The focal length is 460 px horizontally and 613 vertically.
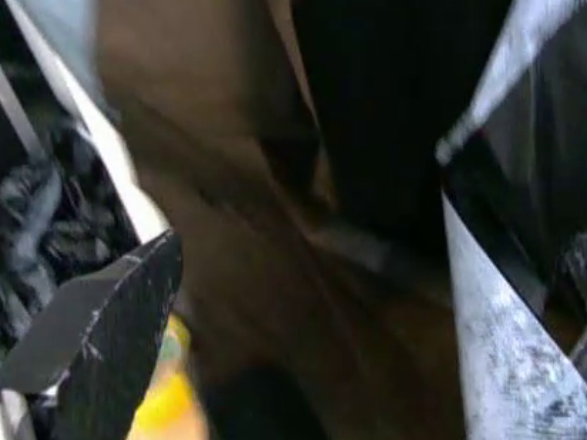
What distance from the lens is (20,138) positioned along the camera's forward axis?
107.5 centimetres

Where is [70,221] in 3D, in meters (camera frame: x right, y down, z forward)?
(-0.442, 0.002, 0.950)

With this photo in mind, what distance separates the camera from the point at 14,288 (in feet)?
2.786

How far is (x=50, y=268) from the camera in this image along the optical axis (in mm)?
925

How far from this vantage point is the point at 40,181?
103.5cm

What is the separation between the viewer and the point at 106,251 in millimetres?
916

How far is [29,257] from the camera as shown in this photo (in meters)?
0.935

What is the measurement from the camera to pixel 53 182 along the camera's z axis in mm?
1021

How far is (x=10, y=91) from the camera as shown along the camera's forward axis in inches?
41.09

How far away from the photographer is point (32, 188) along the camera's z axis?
1.028 meters
